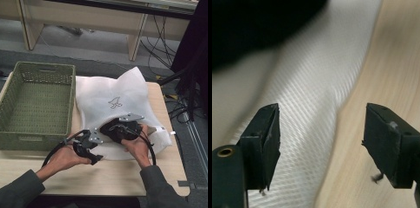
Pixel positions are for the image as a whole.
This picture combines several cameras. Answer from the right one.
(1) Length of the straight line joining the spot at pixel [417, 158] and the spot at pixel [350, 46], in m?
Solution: Somewhere around 0.138 m.
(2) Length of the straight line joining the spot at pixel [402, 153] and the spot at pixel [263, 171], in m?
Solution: Somewhere around 0.052 m.
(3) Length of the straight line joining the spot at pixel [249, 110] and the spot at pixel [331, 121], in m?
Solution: Somewhere around 0.074 m.
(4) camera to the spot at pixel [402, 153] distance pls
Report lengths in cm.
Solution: The depth is 7.0 cm.
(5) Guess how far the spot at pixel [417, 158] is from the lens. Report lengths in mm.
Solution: The spot at pixel [417, 158] sits about 69 mm away.
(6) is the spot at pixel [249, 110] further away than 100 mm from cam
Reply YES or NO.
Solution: YES
